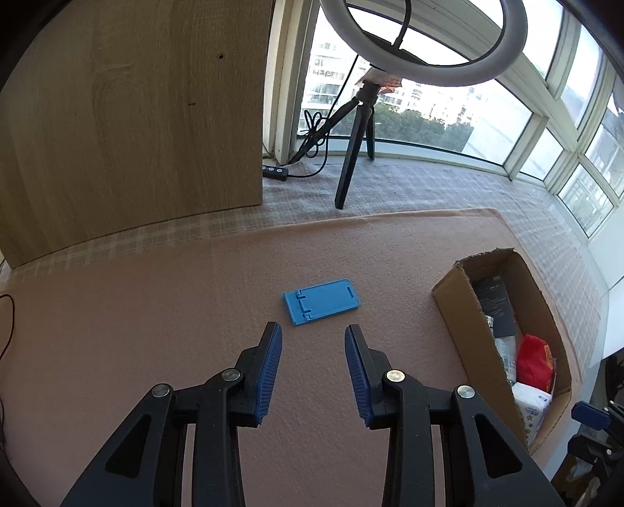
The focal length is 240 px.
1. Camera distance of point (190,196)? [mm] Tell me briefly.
276 millimeters or so.
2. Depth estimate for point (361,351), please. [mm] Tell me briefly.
About 90 millimeters.
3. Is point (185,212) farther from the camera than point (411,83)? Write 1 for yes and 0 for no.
0
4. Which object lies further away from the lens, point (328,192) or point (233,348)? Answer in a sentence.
Point (328,192) is the more distant one.
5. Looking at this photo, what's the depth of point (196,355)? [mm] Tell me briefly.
197 millimeters.
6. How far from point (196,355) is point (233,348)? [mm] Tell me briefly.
Estimated: 38 millimeters.
